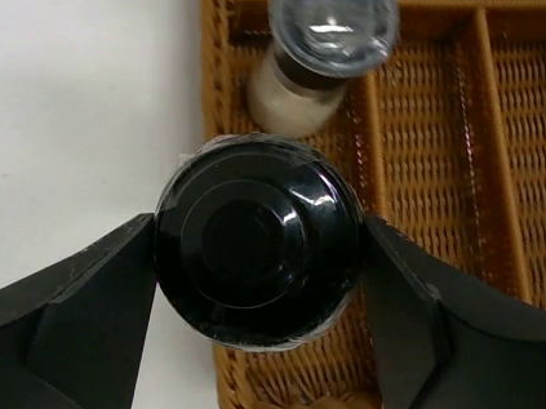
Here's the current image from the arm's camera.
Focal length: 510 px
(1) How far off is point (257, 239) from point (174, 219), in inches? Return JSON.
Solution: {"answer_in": 0.9}
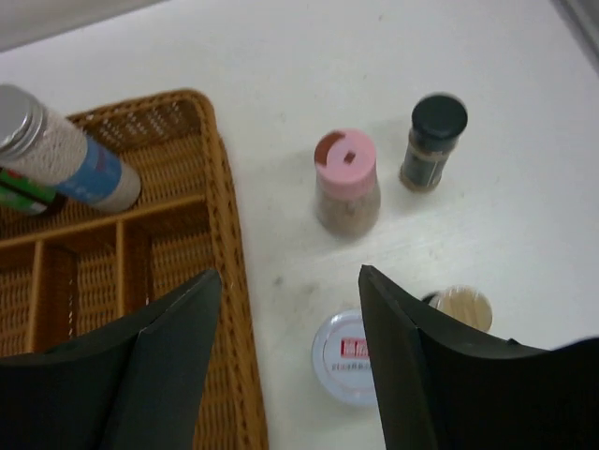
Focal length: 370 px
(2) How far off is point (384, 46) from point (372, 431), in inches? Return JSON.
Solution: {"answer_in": 16.0}
